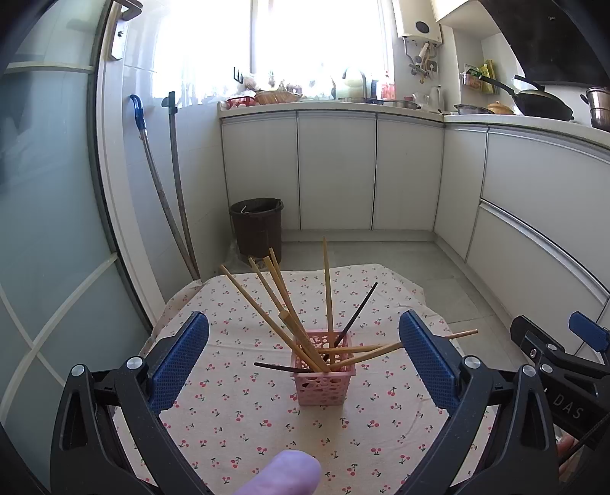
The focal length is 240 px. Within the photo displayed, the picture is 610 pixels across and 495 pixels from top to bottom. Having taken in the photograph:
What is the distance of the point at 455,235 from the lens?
1025 mm

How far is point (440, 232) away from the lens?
118.0cm

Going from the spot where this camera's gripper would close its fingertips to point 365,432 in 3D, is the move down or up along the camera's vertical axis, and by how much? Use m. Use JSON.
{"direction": "down", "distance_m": 0.218}

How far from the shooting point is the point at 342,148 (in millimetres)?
1094

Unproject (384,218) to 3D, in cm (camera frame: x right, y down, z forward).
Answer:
(44.6, -17.0, 126.3)

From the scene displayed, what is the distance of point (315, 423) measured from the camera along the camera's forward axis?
0.860ft

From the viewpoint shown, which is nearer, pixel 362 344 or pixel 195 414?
pixel 195 414

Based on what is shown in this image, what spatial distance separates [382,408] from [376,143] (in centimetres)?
113.6

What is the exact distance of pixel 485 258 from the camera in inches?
30.55

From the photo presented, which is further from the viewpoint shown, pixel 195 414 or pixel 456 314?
pixel 456 314

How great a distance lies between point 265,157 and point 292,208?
312 mm

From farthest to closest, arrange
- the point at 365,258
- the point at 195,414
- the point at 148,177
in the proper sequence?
1. the point at 365,258
2. the point at 148,177
3. the point at 195,414

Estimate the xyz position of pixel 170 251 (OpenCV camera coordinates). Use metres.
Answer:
(-0.446, 0.010, 0.690)

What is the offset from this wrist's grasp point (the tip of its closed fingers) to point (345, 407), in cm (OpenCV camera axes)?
(6.0, 19.9, 15.2)

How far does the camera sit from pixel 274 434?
0.245 metres

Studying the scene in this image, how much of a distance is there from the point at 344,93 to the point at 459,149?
85.8 centimetres

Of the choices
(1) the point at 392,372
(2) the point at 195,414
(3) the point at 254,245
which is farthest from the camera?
(3) the point at 254,245

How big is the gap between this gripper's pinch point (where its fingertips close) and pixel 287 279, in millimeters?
451

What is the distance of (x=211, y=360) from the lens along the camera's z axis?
1.181ft

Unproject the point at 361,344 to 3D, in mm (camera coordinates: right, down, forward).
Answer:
(102, 173, 390)

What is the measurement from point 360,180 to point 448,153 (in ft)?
1.727

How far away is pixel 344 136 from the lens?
1066 millimetres

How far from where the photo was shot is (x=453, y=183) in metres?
1.000

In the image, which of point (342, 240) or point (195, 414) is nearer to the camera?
point (195, 414)

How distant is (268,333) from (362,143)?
1018 mm

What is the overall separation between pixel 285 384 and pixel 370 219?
3.576 ft

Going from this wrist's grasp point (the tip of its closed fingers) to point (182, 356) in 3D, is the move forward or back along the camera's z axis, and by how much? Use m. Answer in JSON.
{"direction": "back", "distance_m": 0.053}
